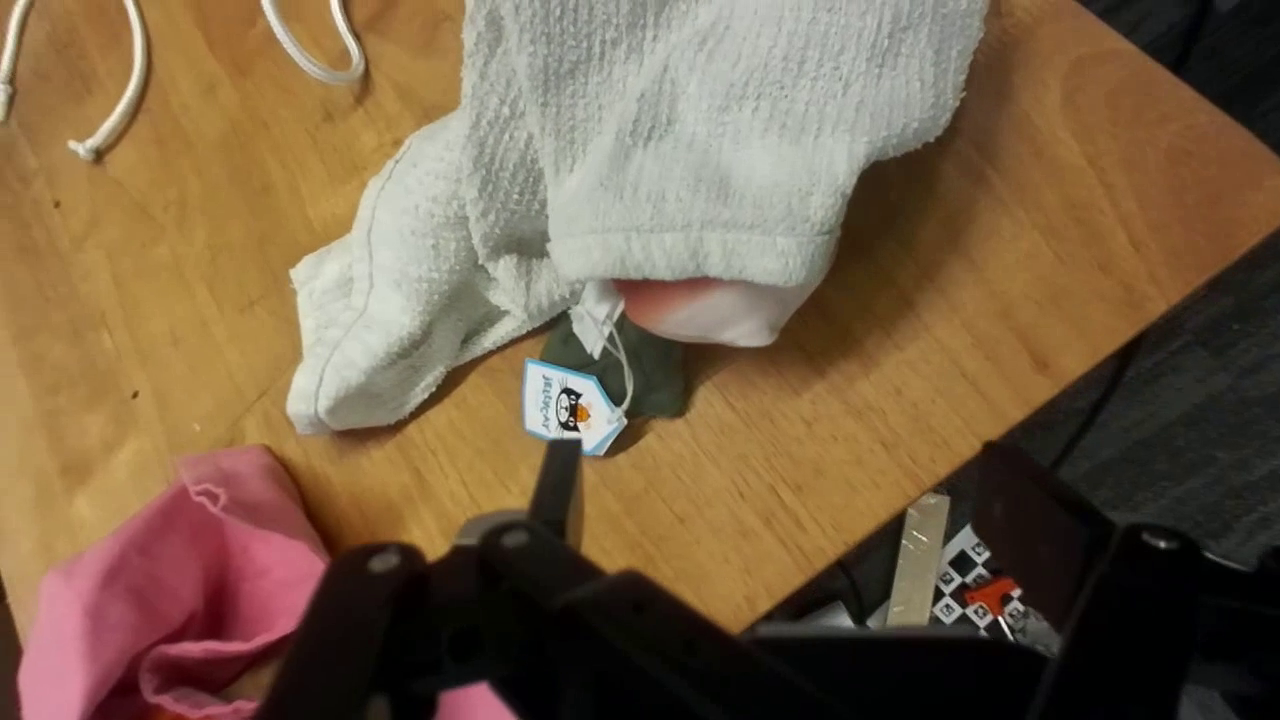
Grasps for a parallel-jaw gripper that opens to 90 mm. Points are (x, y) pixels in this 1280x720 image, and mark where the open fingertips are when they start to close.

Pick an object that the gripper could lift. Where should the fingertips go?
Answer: [[225, 532], [254, 439]]

